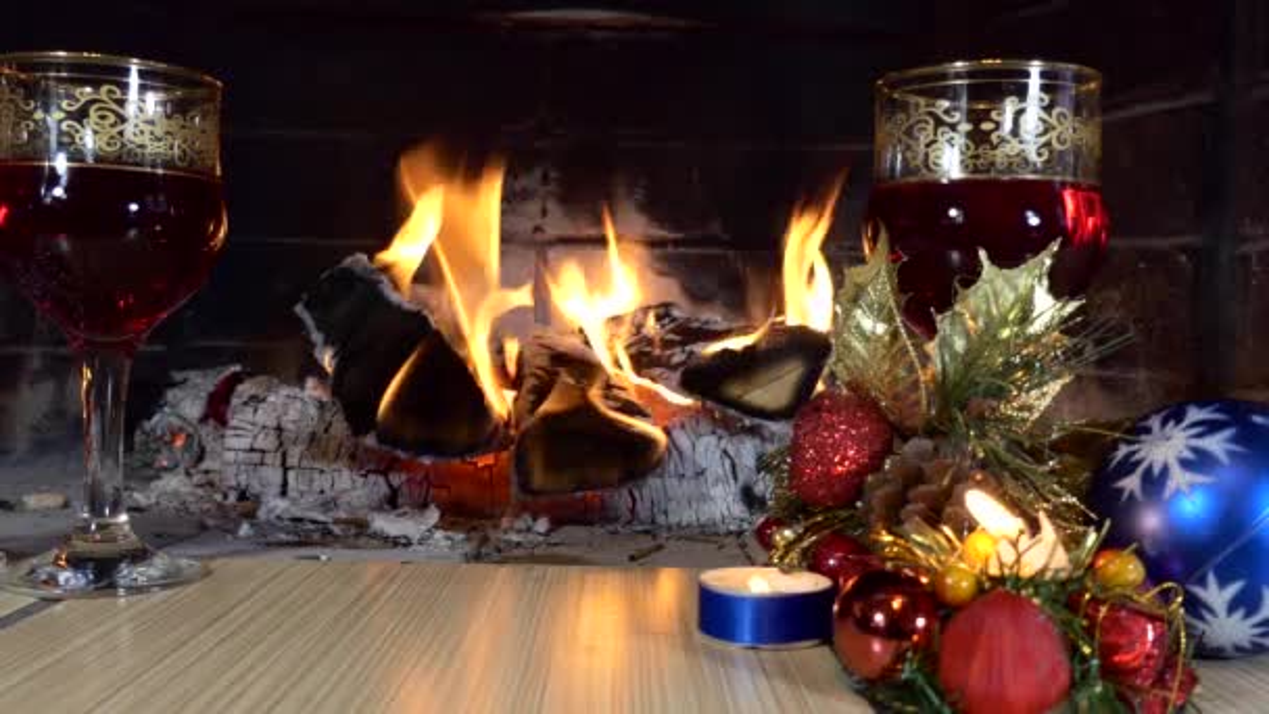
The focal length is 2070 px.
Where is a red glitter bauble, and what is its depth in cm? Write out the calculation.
Location: (837, 447)
Endpoints: (808, 504), (863, 399)
Size in the image = sqrt((863 - 808)^2 + (504 - 399)^2) = 119 px
Real size ≈ 3.6 cm
Distance from the camera = focal length * real size / size in the image = 2070 * 3.6 / 119 = 62.6 cm
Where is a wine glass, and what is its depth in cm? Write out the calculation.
Location: (986, 174)
Endpoints: (896, 255), (1098, 76)
Size in the image = sqrt((1098 - 896)^2 + (255 - 76)^2) = 270 px
Real size ≈ 8.7 cm
Distance from the camera = focal length * real size / size in the image = 2070 * 8.7 / 270 = 66.7 cm
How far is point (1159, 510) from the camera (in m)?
0.616
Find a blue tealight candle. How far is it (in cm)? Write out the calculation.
Location: (764, 608)
Endpoints: (700, 602), (831, 612)
Size in the image = sqrt((831 - 700)^2 + (612 - 602)^2) = 131 px
Real size ≈ 3.8 cm
Distance from the camera = focal length * real size / size in the image = 2070 * 3.8 / 131 = 60.0 cm
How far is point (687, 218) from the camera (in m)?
1.332
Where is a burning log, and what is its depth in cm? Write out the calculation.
Location: (393, 366)
Endpoints: (318, 280), (470, 451)
Size in the image = sqrt((470 - 318)^2 + (451 - 280)^2) = 229 px
Real size ≈ 13.2 cm
Distance from the camera = focal length * real size / size in the image = 2070 * 13.2 / 229 = 119.3 cm
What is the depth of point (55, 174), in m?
0.645
